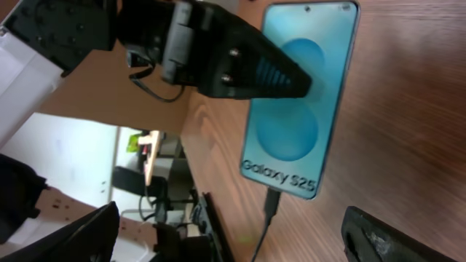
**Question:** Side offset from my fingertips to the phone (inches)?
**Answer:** right: 2.2 inches

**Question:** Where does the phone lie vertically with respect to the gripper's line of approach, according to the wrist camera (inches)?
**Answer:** up: 2.7 inches

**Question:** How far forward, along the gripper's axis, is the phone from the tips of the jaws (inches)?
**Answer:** approximately 4.4 inches

